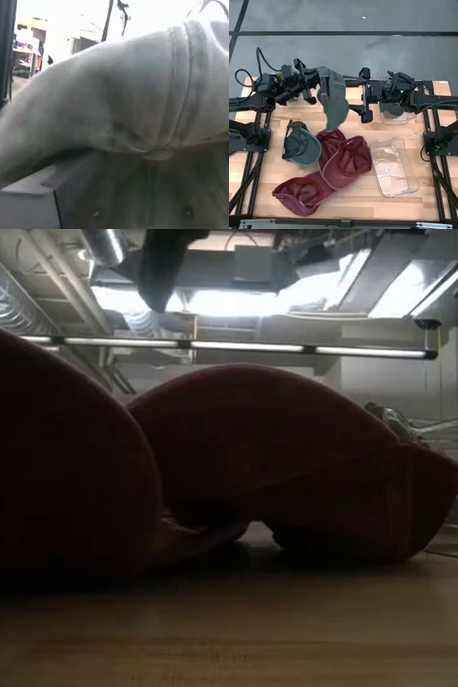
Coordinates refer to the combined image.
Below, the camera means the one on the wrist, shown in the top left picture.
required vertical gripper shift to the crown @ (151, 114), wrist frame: 0.03m up
